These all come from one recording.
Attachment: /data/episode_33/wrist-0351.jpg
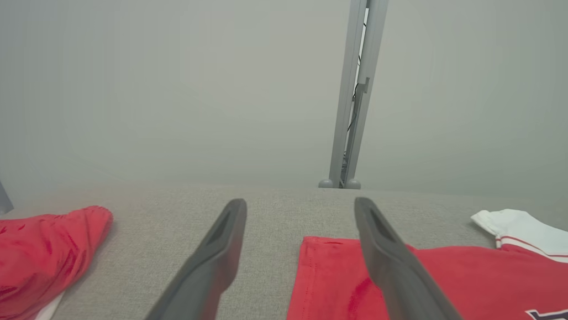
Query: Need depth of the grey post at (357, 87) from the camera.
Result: 63.6 cm
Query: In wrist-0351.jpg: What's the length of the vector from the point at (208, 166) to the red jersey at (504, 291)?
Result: 65.9 cm
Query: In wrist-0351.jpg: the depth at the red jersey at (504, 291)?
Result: 22.0 cm
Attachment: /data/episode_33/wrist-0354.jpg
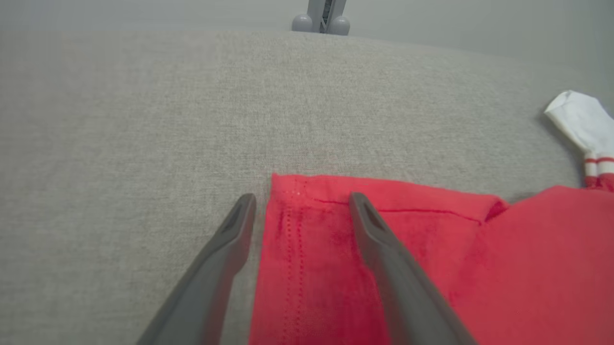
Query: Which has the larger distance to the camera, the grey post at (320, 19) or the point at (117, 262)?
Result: The grey post at (320, 19)
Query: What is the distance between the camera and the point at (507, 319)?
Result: 10.0 cm
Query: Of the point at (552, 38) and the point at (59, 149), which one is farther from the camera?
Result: The point at (552, 38)
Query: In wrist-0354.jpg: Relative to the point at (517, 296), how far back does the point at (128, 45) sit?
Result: 5.3 cm
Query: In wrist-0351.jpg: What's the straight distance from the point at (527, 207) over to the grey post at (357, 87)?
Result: 40.7 cm
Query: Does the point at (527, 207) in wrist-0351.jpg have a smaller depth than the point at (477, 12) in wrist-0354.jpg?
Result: Yes
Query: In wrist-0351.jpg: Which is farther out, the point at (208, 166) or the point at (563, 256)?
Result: The point at (208, 166)
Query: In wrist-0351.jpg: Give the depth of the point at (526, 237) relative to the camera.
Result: 30.7 cm
